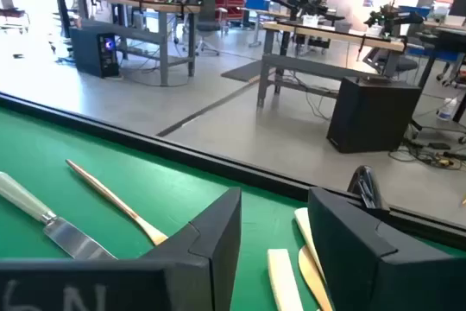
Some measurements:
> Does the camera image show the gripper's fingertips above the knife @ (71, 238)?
yes
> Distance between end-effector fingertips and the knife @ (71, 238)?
~0.220 m
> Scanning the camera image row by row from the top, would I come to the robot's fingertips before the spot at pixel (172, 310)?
yes
